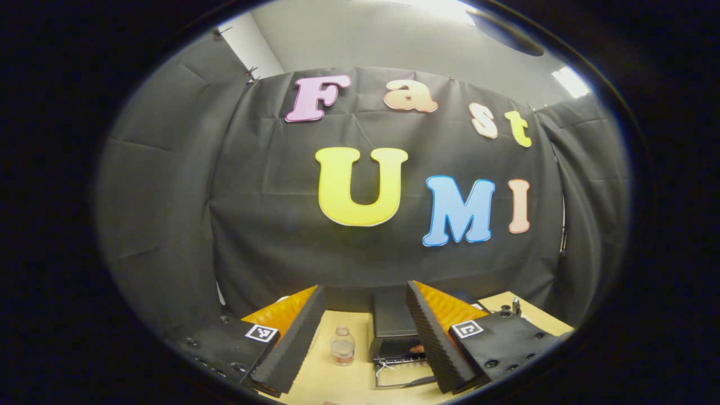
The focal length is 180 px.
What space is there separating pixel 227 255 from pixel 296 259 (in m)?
0.357

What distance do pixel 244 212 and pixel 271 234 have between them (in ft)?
0.533

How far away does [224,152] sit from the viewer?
0.660m

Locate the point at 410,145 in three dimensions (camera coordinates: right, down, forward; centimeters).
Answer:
(21.0, -28.7, 68.6)

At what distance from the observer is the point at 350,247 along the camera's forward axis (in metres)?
0.662

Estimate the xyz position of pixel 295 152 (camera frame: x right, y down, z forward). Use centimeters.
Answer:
(-26.9, -25.4, 68.5)

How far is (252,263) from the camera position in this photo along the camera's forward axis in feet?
2.118

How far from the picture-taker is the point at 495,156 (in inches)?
26.65

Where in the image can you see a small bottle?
(342, 346)

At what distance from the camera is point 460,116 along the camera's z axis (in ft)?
2.249

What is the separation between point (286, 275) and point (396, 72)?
1.275m

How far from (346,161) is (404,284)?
23.75 inches

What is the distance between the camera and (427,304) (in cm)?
10.2

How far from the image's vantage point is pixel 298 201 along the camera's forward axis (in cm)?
66.7

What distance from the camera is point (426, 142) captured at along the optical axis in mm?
684
